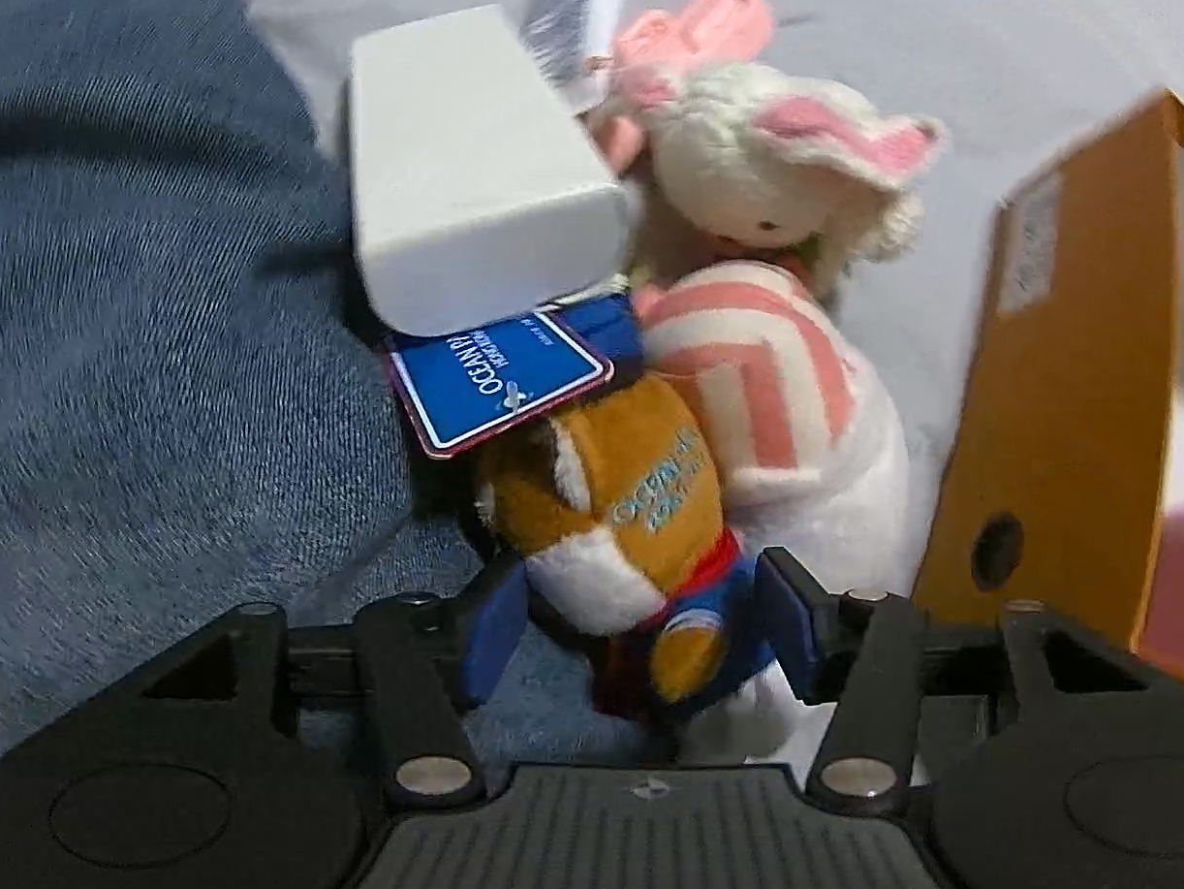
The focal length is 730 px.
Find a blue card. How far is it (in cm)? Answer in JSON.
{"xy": [463, 387], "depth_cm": 13.8}
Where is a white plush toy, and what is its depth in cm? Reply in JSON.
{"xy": [792, 173], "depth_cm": 18.8}
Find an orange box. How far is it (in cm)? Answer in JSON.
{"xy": [1168, 347], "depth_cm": 18.5}
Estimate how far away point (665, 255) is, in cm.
22.6
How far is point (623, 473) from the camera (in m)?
0.146
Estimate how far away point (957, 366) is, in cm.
28.1
